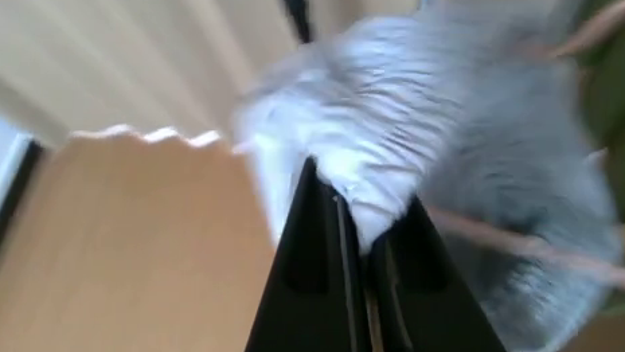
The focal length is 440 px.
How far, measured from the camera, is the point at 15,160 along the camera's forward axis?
1.686m

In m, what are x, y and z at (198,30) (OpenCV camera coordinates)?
(-0.266, -0.339, 1.020)

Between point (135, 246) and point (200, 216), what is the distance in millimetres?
251

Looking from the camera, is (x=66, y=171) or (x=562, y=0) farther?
(x=66, y=171)

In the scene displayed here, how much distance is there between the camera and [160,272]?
1.417 meters

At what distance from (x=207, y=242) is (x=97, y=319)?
435mm

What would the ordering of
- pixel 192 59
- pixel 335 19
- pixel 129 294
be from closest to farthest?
pixel 335 19, pixel 192 59, pixel 129 294

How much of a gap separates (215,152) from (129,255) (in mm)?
450

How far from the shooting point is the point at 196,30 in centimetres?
101.8

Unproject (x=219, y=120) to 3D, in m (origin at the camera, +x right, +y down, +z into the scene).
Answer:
(-0.284, -0.171, 1.342)

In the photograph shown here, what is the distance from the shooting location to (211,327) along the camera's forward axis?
51.42 inches

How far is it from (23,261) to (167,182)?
1.954ft

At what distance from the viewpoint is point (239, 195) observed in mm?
1435

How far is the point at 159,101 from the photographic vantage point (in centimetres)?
132.4

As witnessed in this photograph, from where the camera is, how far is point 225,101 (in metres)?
1.269

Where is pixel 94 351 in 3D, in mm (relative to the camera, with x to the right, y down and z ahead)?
(-686, 552, 1370)

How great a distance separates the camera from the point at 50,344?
141.2 cm

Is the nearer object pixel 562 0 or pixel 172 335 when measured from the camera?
pixel 562 0

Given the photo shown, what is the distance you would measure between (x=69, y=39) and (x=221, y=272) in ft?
2.507

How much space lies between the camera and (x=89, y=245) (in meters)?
1.522

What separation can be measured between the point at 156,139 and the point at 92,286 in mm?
553

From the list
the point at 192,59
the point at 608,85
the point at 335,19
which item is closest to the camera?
the point at 608,85

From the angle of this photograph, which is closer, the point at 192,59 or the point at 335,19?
the point at 335,19
